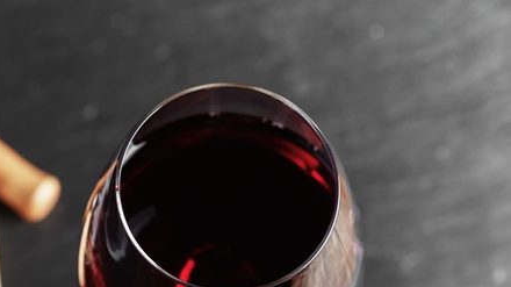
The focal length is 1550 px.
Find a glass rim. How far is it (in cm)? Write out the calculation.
Location: (245, 90)
Edge pixels: (120, 150), (333, 222)
Apparent size = sqrt((333 - 120)^2 + (222 - 150)^2) = 225 px
Actual size: about 6.2 cm
Distance from the camera = focal length * actual size / apparent size = 1550 * 6.2 / 225 = 42.7 cm
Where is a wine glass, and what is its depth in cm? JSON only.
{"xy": [218, 286], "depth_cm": 47.5}
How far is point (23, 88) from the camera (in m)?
0.59
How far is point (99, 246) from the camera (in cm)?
44.4
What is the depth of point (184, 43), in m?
0.59
